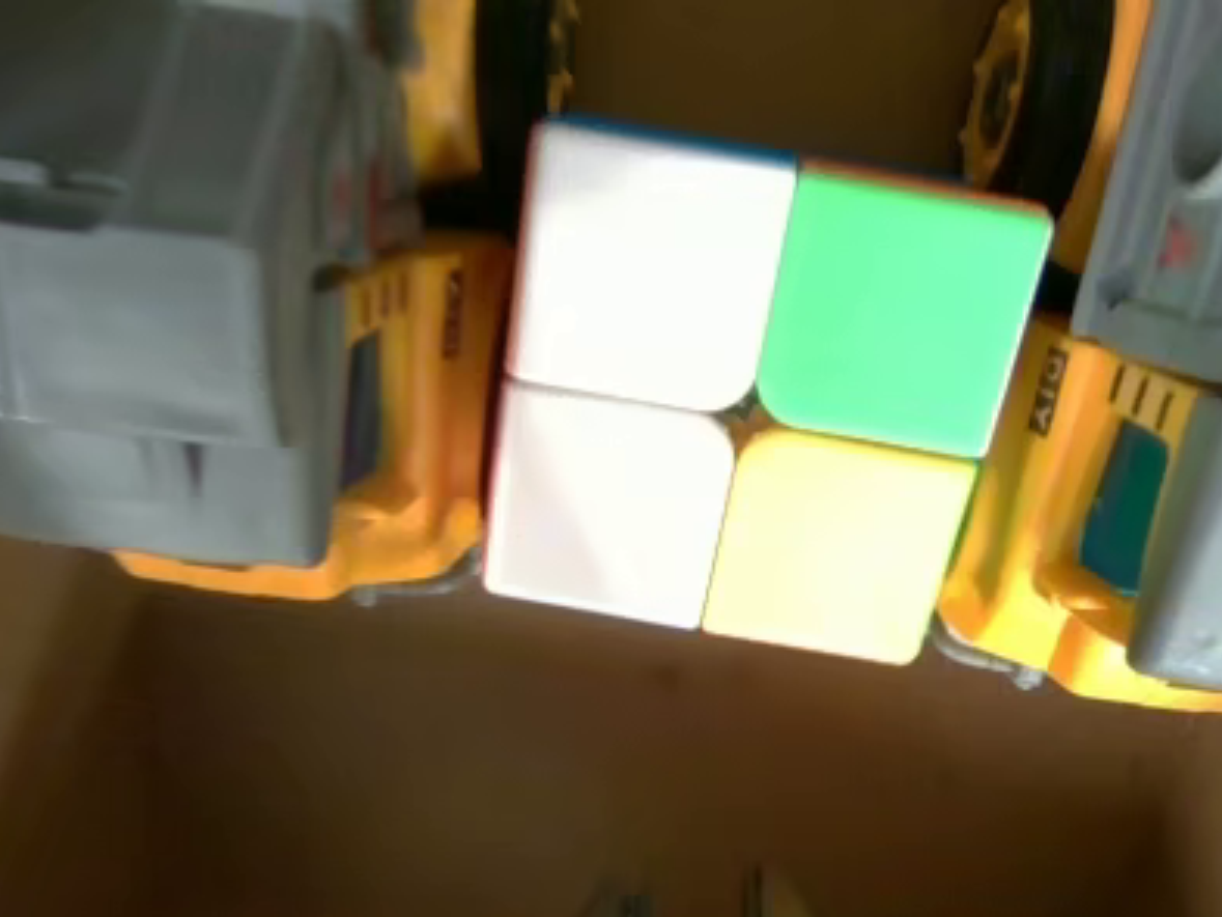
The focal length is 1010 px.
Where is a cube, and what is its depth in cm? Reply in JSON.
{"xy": [844, 514], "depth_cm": 10.8}
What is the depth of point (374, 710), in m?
0.176
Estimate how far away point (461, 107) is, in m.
0.107
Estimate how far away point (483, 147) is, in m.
0.111
